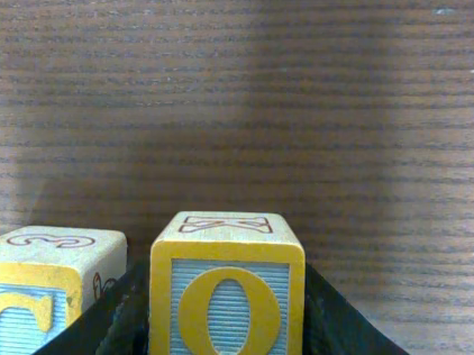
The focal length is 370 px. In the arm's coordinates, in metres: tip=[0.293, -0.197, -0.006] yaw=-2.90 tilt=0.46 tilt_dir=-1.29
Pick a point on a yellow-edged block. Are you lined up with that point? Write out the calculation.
Yellow-edged block: at (228, 255)
Going straight down, the gripper lands at: (213, 282)
Error right in the image ~ 0.003 m
Error up in the image ~ 0.014 m
Image right, in the arm's axes = (cos(yaw), sin(yaw)) = (cos(-2.90), sin(-2.90)) = (-0.971, -0.239)
Image up, in the arm's axes = (-sin(yaw), cos(yaw)) = (0.239, -0.971)
Move = error right * image right + error up * image up = 0.003 * (-0.971, -0.239) + 0.014 * (0.239, -0.971) = (0.000, -0.014) m
Target = tip + move = (0.293, -0.197) + (0.000, -0.014) = (0.293, -0.211) m
Distance to move = sqrt(0.000**2 + (-0.014)**2) = 0.014 m
Lined up (within 0.02 m)? 0.014 < 0.02, so yes
